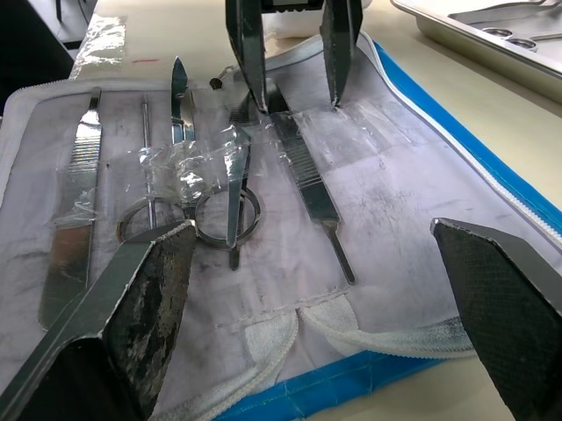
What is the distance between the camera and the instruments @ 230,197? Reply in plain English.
That's 115 millimetres.
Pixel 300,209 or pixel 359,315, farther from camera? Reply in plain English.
The farther one is pixel 300,209.
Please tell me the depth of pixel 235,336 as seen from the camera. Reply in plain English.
Pixel 235,336 sits about 87 millimetres away.
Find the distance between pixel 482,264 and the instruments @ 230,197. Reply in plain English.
It comes to 75 millimetres.
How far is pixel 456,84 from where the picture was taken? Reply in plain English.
Approximately 183 millimetres.
